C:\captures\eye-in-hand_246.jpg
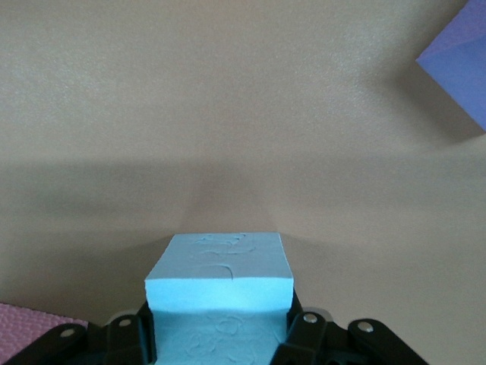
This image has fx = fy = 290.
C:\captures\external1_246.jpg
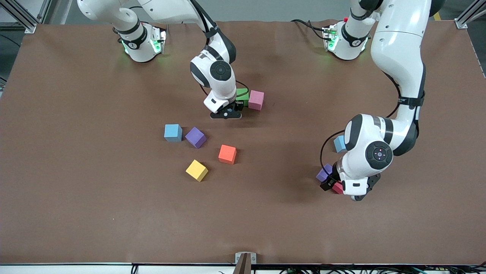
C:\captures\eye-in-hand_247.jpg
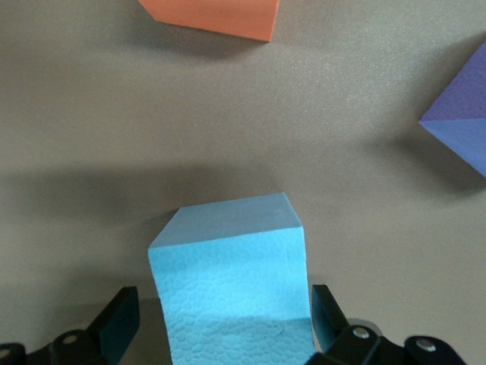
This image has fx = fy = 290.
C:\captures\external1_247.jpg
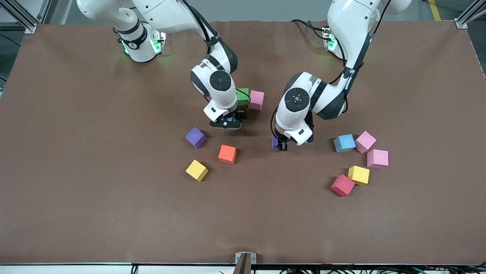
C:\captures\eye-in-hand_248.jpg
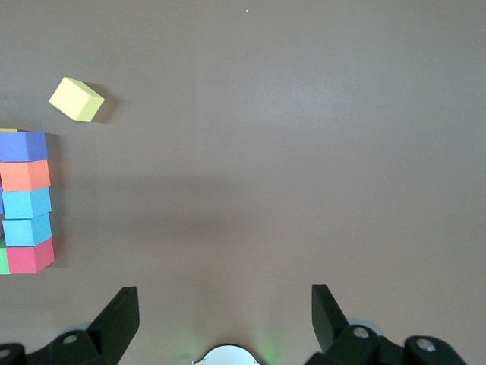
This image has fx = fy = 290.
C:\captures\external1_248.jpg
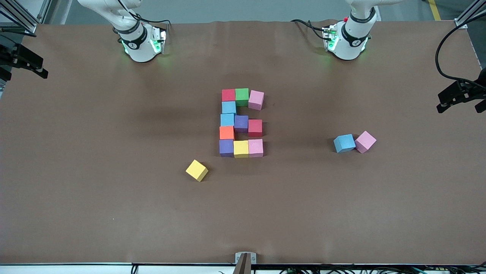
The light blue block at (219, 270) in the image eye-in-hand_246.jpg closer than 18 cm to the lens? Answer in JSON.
{"result": true}
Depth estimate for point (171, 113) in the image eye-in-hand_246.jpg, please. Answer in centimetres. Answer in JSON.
{"result_cm": 16.1}
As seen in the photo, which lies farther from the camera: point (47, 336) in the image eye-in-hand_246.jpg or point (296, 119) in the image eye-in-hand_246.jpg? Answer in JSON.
{"result": "point (296, 119) in the image eye-in-hand_246.jpg"}
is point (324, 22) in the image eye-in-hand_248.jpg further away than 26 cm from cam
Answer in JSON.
{"result": true}
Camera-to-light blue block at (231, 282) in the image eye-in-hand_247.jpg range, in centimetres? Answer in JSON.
{"result_cm": 11.2}
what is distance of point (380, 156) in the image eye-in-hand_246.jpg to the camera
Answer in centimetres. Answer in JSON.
{"result_cm": 16.6}
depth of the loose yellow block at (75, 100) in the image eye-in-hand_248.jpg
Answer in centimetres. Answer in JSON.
{"result_cm": 57.3}
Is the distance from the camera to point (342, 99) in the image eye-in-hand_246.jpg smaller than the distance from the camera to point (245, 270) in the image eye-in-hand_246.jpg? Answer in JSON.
{"result": false}
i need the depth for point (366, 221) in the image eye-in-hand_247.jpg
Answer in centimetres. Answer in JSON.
{"result_cm": 16.9}
